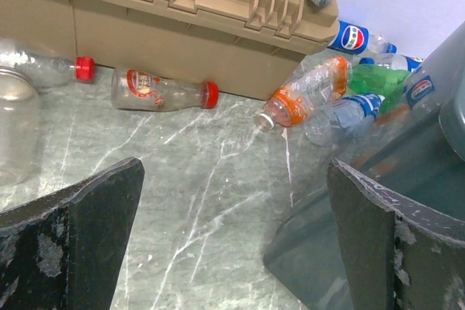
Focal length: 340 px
### Euclidean distance, fingertips → the red-capped bottle located at (144,92)? Reply in plain English.
The red-capped bottle located at (144,92) is 32.8 centimeters away.

### How far in front of the tool tip does the tan toolbox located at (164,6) sit along the gripper's pointing direction, ignoring sideways offset? Reply in plain English.
Around 25.5 centimeters forward.

### How far must the arm move sideways so the gripper is aligned with the tan toolbox? Reply in plain English.
Just about 8.8 centimeters to the left.

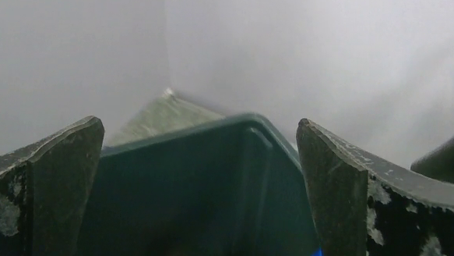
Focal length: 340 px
### Euclidean distance, fingertips → the bin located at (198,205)? Reply in plain English.
The bin is 31.6 centimeters away.

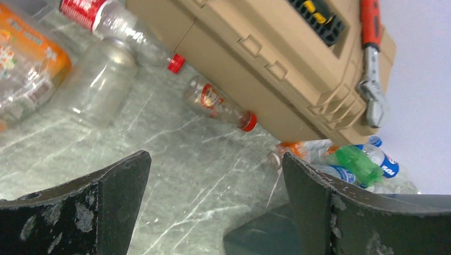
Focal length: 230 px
### Euclidean distance, fingertips → the tan toolbox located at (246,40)? Reply in plain English.
The tan toolbox is 19.3 centimeters away.

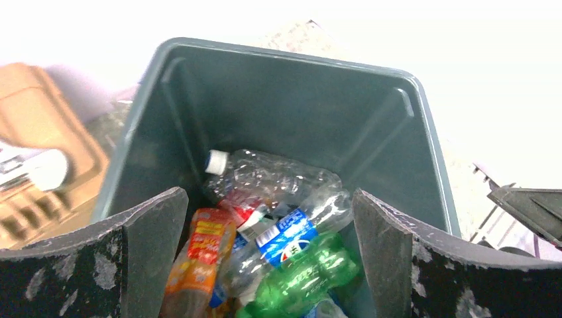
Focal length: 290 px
### Euclidean distance, fingertips → the green bottle? Reply in plain English.
The green bottle is 20.5 centimeters away.

